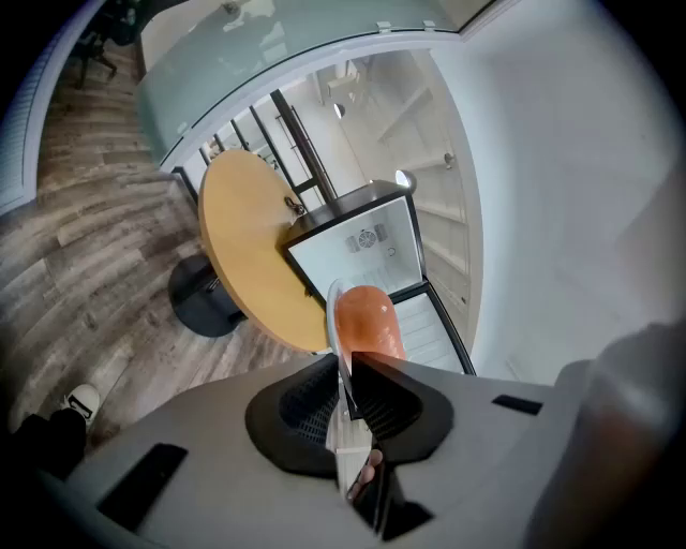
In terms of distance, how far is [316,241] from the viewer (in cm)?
71.9

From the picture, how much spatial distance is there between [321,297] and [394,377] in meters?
0.593

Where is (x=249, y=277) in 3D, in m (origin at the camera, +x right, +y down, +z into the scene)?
(-0.231, 0.011, 0.358)

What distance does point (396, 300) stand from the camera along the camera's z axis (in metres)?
0.624

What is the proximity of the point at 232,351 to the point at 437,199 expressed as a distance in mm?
4380

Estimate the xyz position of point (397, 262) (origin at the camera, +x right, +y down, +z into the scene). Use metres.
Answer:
(0.262, -0.052, 0.783)

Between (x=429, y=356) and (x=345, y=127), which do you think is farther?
(x=345, y=127)

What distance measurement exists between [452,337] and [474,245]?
1427 millimetres

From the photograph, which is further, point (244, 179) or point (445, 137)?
point (445, 137)

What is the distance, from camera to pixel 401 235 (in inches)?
25.31

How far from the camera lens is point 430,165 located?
2.856 metres

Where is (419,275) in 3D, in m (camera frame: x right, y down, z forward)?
(0.310, 0.010, 0.634)

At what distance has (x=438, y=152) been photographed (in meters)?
2.388

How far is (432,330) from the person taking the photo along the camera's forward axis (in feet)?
1.709

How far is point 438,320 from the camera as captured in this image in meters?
0.530

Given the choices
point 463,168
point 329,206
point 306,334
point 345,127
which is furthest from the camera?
point 345,127

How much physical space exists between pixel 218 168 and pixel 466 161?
5.297ft

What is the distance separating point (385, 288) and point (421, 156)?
3804 millimetres

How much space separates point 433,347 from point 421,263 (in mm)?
315

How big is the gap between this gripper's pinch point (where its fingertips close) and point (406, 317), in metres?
0.542

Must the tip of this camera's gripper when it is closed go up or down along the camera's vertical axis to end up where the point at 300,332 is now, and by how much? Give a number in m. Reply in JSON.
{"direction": "down", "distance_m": 0.135}

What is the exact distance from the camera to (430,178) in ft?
10.227

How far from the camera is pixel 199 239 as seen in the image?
0.882 metres

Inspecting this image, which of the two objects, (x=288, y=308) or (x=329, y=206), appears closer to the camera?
(x=288, y=308)

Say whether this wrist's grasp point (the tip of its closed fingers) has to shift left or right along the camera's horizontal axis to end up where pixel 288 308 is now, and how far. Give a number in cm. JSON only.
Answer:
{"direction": "left", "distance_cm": 17.8}

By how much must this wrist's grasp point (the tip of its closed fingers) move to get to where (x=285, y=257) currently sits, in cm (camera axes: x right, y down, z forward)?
(-22.0, -10.7, 45.2)

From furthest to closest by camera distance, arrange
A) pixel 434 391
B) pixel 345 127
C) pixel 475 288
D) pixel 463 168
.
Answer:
1. pixel 345 127
2. pixel 475 288
3. pixel 463 168
4. pixel 434 391
